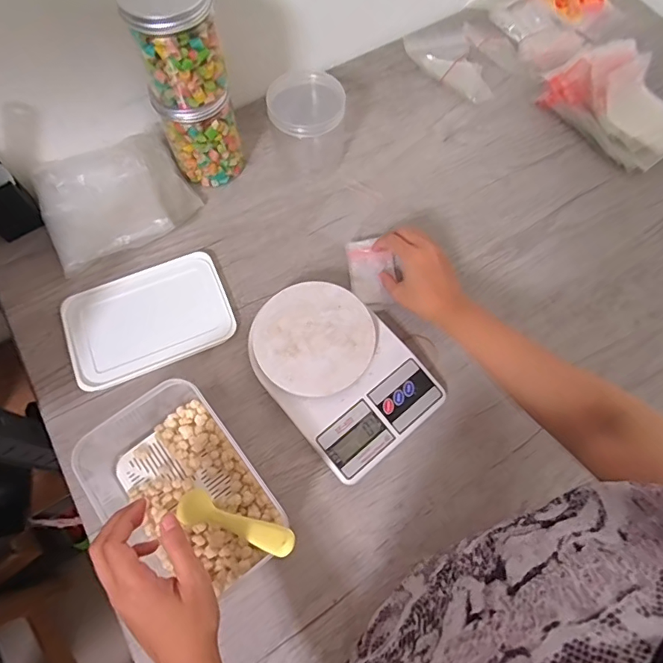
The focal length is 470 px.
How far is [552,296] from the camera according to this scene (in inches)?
22.51

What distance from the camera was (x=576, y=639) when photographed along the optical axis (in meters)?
0.222

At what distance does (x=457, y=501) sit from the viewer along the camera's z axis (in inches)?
19.33

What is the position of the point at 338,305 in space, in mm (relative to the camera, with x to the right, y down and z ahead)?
(8, -29, 535)

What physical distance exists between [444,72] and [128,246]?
1.729 ft

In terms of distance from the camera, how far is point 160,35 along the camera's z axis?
0.457 metres

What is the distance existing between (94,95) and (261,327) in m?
0.382

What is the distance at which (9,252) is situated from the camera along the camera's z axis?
60.7 centimetres

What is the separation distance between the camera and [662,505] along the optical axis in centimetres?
28.6

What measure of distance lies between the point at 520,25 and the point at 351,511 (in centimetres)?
79.1

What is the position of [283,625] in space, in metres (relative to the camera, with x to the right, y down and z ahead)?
(-0.046, 0.279, 0.446)

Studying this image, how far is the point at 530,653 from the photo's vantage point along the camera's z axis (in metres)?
0.229

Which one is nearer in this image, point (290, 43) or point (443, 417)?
point (443, 417)

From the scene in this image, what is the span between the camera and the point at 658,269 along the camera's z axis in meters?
0.589

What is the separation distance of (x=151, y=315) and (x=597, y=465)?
0.490 meters

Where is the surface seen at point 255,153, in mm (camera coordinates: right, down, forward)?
(-108, -255, 670)

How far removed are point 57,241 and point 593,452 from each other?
62.4cm

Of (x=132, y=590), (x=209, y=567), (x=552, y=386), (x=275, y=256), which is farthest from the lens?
(x=275, y=256)

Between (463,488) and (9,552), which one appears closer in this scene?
(463,488)

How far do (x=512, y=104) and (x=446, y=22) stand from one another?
18.2 centimetres

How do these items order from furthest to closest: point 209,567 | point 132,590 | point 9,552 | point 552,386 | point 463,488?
point 9,552
point 463,488
point 209,567
point 552,386
point 132,590

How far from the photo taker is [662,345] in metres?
0.552

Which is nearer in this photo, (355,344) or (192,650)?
(192,650)
